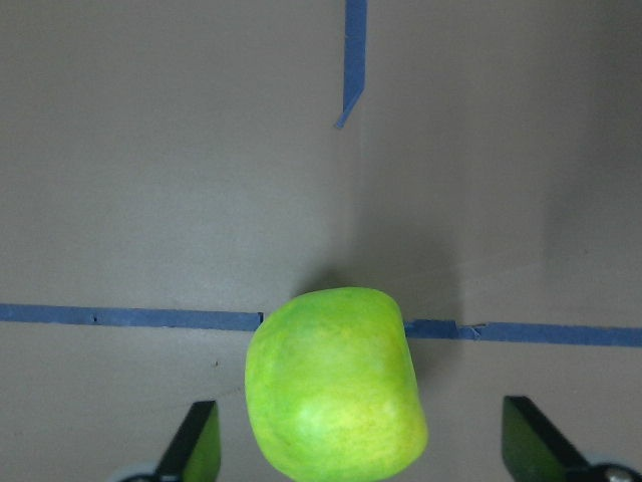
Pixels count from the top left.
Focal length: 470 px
Please give the horizontal and the vertical move that line up the jaws with the green apple @ (335, 411). Report lengths in metres. left by 0.007, down by 0.007
Estimate the camera's range to the green apple @ (335, 411). Report lengths in metres. 0.173
